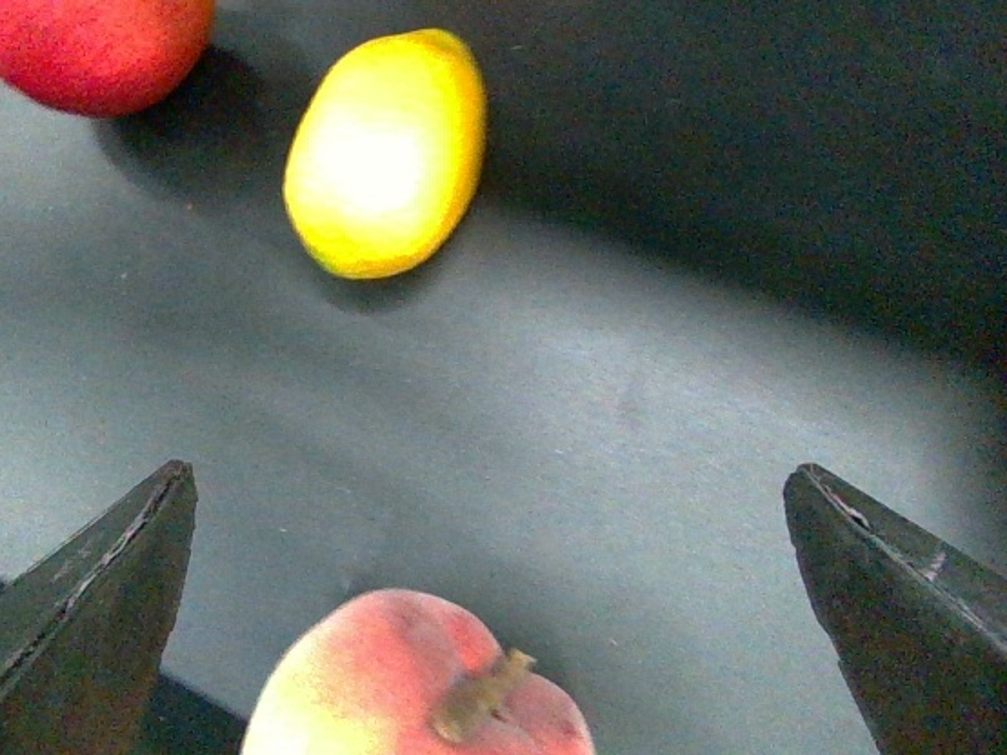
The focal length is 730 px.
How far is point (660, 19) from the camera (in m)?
0.255
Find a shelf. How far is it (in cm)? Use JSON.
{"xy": [718, 335], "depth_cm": 21.8}
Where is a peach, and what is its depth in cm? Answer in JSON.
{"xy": [415, 684], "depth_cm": 15.4}
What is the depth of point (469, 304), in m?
0.233
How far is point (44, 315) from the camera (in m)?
0.255
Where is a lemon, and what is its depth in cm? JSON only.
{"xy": [384, 155], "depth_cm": 20.2}
